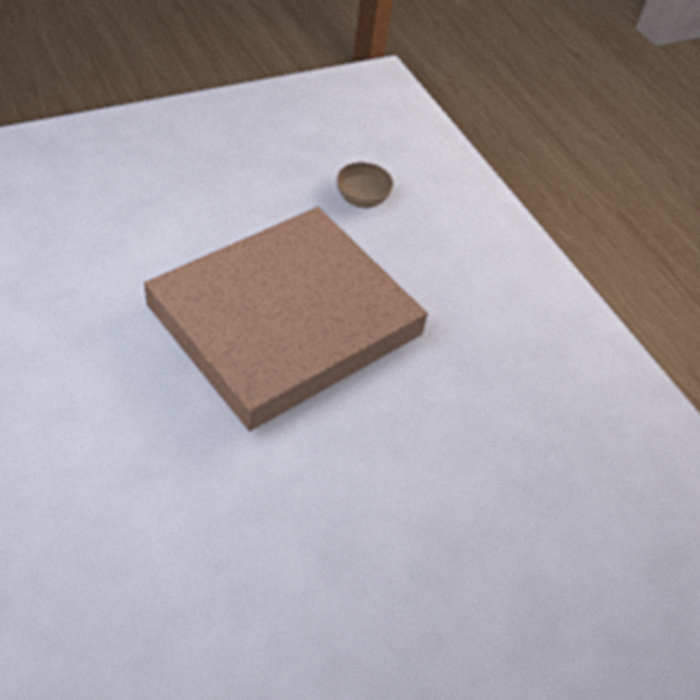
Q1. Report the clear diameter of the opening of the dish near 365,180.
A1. 7.3 centimeters.

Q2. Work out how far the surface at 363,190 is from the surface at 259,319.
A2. 30.1 centimeters.

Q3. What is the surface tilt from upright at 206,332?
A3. 90°.

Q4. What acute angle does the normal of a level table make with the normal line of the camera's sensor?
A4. 39°.

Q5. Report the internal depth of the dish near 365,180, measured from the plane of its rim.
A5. 1.8 centimeters.

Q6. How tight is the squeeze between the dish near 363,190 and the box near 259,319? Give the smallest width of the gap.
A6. 6.1 centimeters.

